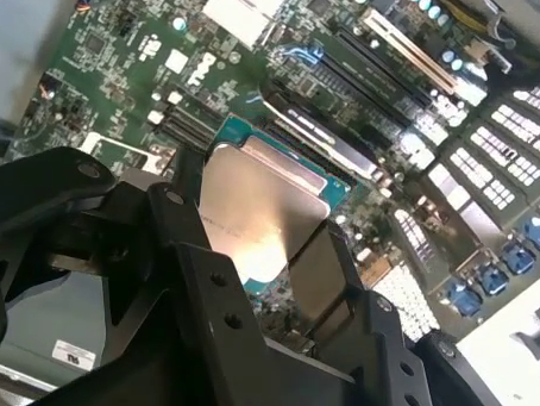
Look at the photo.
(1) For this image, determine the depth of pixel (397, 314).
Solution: 0.118 m.
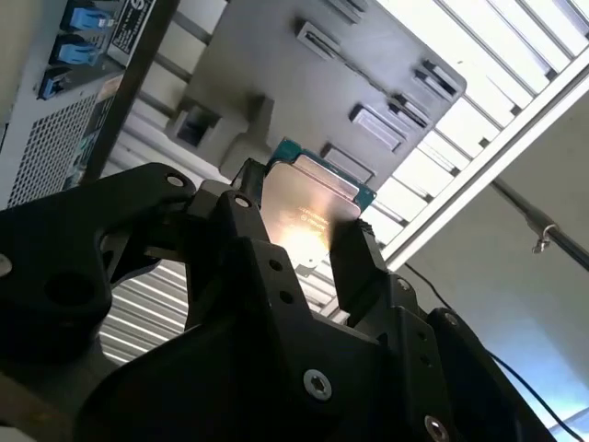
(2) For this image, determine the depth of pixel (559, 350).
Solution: 1.842 m.
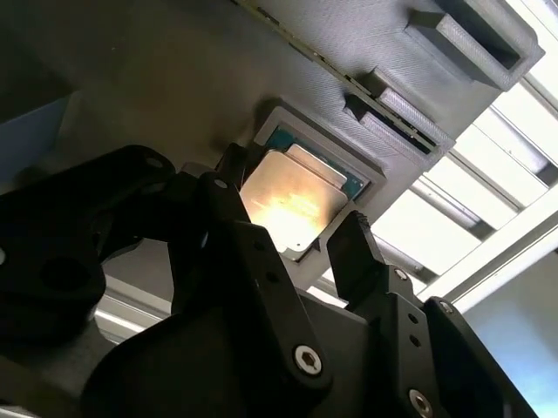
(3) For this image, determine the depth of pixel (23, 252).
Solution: 0.061 m.
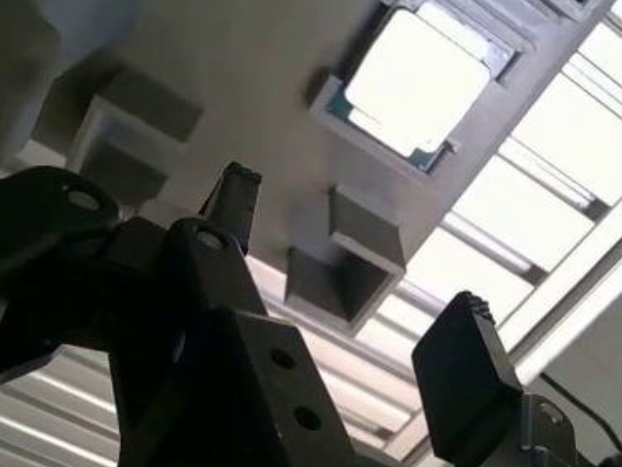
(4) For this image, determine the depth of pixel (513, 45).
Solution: 0.237 m.
